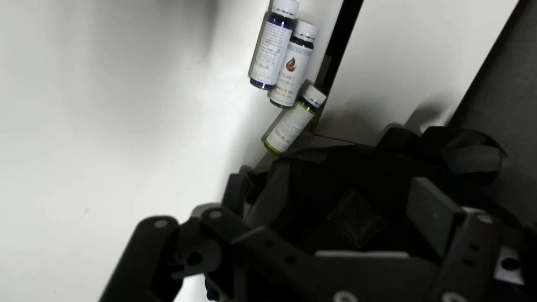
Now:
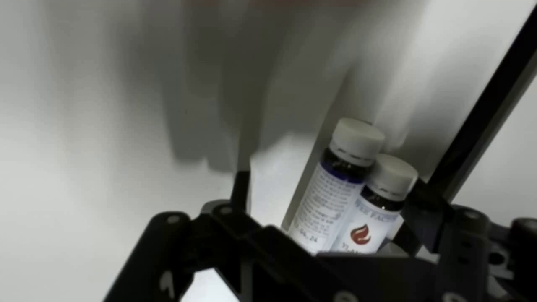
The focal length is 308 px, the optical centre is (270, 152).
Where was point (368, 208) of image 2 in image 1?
[294, 47]
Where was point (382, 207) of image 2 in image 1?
[302, 45]
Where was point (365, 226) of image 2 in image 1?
[293, 59]
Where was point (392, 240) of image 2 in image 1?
[314, 85]
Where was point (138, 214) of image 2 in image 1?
[161, 64]
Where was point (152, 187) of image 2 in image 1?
[170, 43]
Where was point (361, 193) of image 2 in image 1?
[290, 40]
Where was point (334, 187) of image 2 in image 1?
[275, 31]
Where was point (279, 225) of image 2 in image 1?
[247, 73]
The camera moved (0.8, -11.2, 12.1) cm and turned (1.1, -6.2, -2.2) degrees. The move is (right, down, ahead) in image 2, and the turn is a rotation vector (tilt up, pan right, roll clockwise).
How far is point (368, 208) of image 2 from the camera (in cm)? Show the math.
Match in image 1: (294, 47)
Lens distortion: small
With the camera's turn undone = (294, 47) rotated by (-1.1, 6.2, 2.2) degrees = (332, 54)
Disparity in y = 54 − 208 = -154 px
Pixels from centre = 54 − 152 = -98 px
Depth = (focal length × move down − pixels from centre × move ahead) ÷ disparity = (308 × (-11.2) − (-98) × 12.1) ÷ (-154) = (-3449.6 − (-1185.8)) ÷ (-154) = -2263.8 ÷ (-154) = 14.7 cm
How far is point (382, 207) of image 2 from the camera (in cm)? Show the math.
Match in image 1: (302, 45)
Lens distortion: small
With the camera's turn undone = (302, 45) rotated by (-1.1, 6.2, 2.2) degrees = (340, 52)
Disparity in y = 52 − 207 = -155 px
Pixels from centre = 52 − 152 = -100 px
Depth = (focal length × move down − pixels from centre × move ahead) ÷ disparity = (308 × (-11.2) − (-100) × 12.1) ÷ (-155) = (-3449.6 − (-1210)) ÷ (-155) = -2239.6 ÷ (-155) = 14.4 cm
